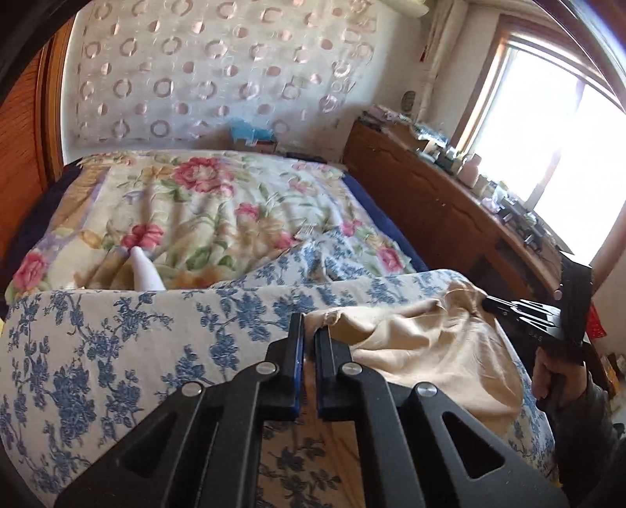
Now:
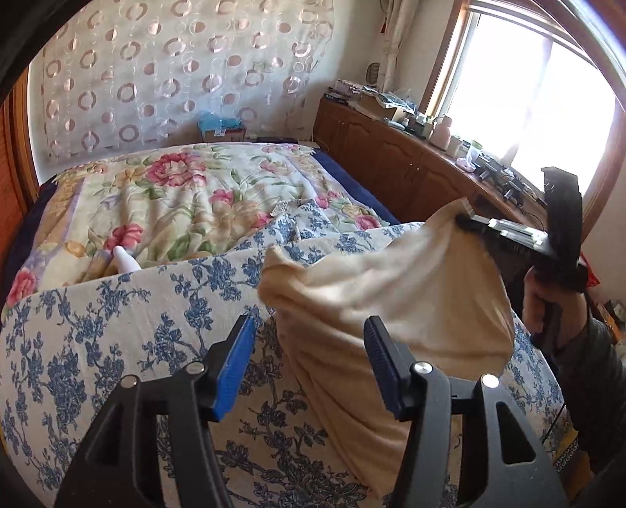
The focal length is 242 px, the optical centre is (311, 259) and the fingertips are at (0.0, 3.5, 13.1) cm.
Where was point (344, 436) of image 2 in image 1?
[355, 483]
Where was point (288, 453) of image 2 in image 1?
[302, 495]
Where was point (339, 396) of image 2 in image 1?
[355, 449]
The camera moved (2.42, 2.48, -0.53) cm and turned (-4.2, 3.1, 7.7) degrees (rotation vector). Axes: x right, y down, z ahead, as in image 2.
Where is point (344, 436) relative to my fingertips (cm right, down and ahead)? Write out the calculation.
In image 1: (355, 483)
Lens distortion: too large to triangulate
Depth by eye ≈ 13.2 cm
Right of the camera ≈ 2.2 cm
Down from the camera ≈ 12.2 cm
Offset = (right, down, depth) - fingertips = (2.2, 12.2, 13.2) - (0.0, 3.5, 13.1) = (2.2, 8.7, 0.1) cm
Between the fingers? no
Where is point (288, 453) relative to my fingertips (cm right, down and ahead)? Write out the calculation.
In image 1: (302, 495)
Lens distortion: too large to triangulate
Depth by eye ≈ 12.2 cm
Right of the camera ≈ -1.5 cm
Down from the camera ≈ 13.0 cm
Offset = (right, down, depth) - fingertips = (-1.5, 13.0, 12.2) - (0.0, 3.5, 13.1) = (-1.5, 9.5, -0.9) cm
Between the fingers? no
